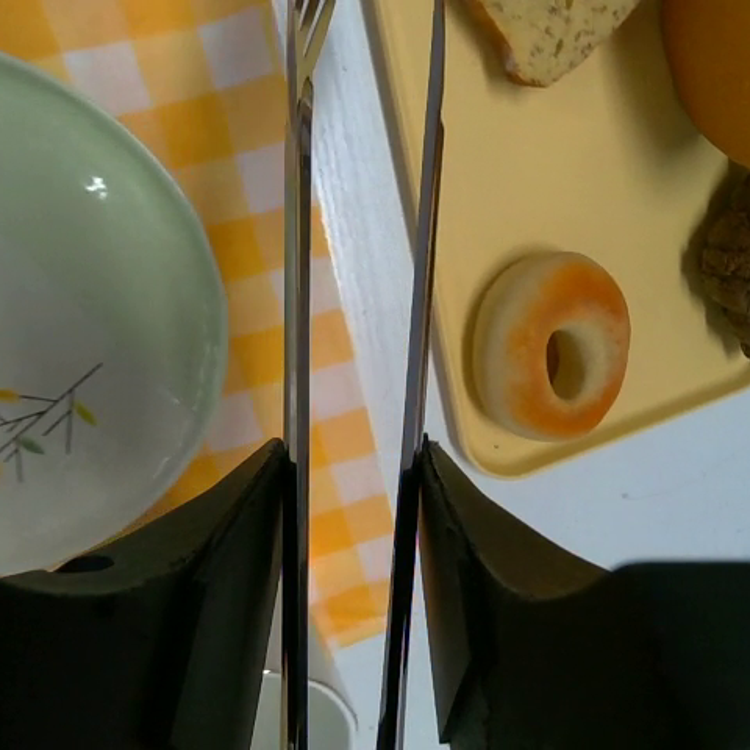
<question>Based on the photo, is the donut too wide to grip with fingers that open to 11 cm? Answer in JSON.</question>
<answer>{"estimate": false}</answer>
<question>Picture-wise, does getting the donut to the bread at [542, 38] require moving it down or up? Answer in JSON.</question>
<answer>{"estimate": "up"}</answer>
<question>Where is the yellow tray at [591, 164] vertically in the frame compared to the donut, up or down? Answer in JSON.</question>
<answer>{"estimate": "up"}</answer>
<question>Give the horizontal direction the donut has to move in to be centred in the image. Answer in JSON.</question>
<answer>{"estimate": "left"}</answer>
